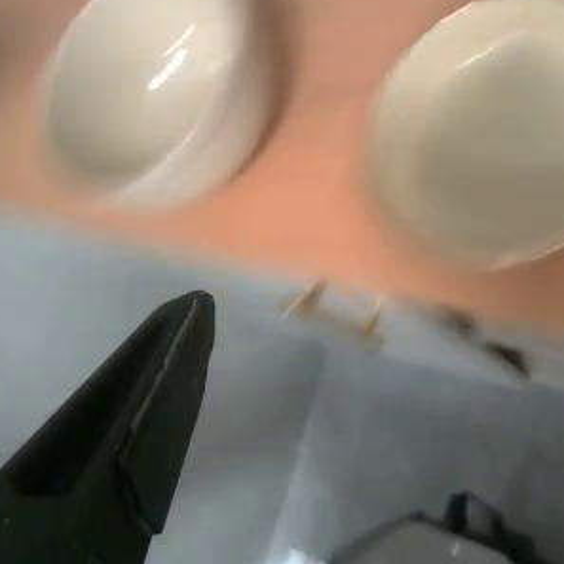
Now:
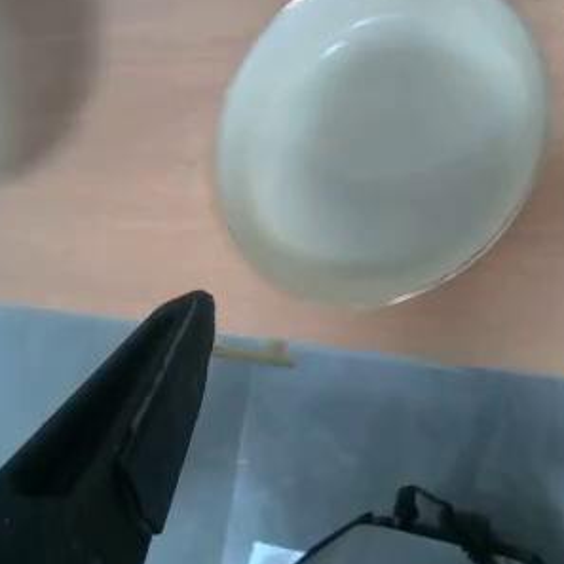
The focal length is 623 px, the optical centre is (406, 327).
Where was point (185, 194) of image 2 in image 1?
[328, 172]
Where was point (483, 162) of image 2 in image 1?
out of view
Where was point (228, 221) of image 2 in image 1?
[368, 192]
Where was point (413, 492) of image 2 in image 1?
[464, 502]
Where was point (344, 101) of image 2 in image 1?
[476, 105]
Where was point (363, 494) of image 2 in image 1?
[416, 501]
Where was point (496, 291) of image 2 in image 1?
out of view
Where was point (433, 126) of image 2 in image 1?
[550, 131]
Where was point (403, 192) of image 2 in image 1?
[517, 184]
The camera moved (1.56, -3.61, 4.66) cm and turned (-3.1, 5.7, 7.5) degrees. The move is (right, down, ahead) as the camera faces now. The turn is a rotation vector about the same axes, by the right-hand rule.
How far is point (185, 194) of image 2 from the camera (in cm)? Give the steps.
In image 1: (328, 172)
Lens distortion: small
Without the rotation = (328, 172) rotated by (3.1, -5.7, -7.5) degrees = (240, 148)
Disparity in x = 240 - 185 = 55 px
Pixels from centre = 240 - 406 = -166 px
Depth = (focal length * move right - pixels from centre * move ahead) / disparity = (623 * 1.56 - (-166) * 4.66) / 55 = (971.88 - (-773.56)) / 55 = 1745.44 / 55 = 31.7 cm
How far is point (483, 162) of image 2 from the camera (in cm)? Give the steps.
In image 1: out of view, so can't triangulate
Depth by eye ≈ 25.3 cm
